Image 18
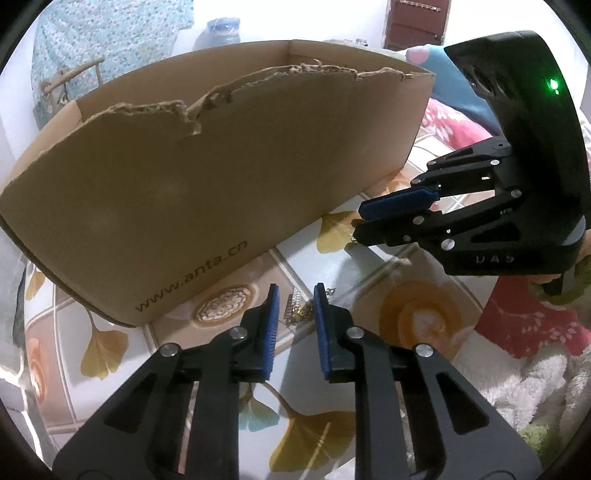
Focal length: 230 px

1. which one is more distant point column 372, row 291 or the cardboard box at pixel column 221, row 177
Point column 372, row 291.
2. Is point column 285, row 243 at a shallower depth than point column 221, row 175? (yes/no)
No.
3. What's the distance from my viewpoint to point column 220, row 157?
Approximately 0.075 meters.
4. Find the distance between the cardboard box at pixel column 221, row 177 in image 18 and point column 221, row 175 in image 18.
Approximately 0.001 meters.
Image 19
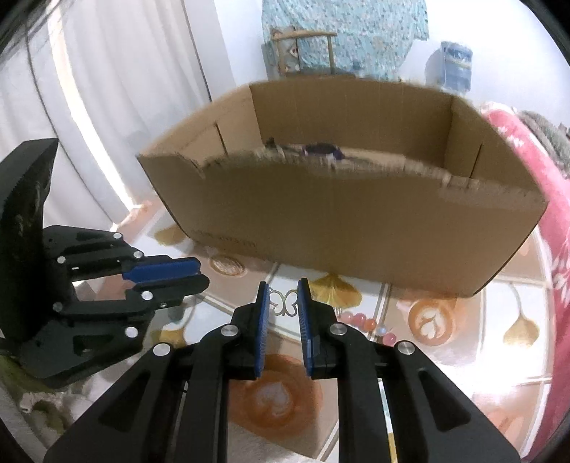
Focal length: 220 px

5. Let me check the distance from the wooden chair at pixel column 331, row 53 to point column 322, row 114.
Approximately 1.350 meters.
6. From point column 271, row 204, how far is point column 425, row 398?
Approximately 0.125 meters.
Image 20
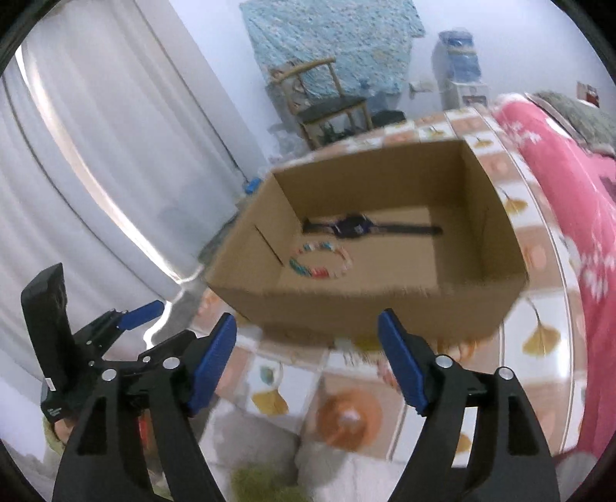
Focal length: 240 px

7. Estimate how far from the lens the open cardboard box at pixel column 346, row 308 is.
Approximately 0.184 meters.
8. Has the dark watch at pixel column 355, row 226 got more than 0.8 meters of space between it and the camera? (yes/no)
No.
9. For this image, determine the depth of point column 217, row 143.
Approximately 1.547 meters.
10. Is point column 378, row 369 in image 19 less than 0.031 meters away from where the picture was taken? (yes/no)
No.
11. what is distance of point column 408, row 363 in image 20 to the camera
Approximately 0.075 meters.
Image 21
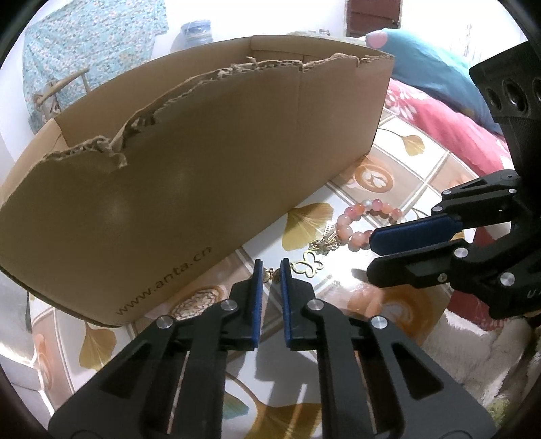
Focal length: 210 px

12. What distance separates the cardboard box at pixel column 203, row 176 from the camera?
Approximately 0.079 meters.
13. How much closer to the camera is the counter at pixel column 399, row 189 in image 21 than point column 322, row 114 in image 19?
0.107 meters.
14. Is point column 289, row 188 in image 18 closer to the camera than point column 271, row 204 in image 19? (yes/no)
Yes.
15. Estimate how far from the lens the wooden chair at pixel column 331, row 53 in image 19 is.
Approximately 1.118 meters.
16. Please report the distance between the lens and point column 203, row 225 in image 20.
Approximately 1.473 meters.
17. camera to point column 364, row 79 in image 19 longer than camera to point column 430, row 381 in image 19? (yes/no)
Yes.
